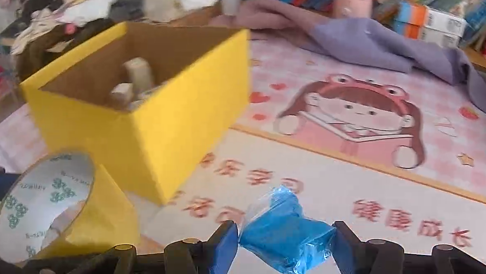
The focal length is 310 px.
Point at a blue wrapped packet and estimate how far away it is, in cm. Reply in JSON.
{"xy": [289, 235], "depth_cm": 13.4}
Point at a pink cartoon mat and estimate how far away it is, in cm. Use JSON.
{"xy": [375, 144], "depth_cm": 39.3}
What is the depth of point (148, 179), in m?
0.282
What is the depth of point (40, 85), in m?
0.314
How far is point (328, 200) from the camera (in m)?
0.322
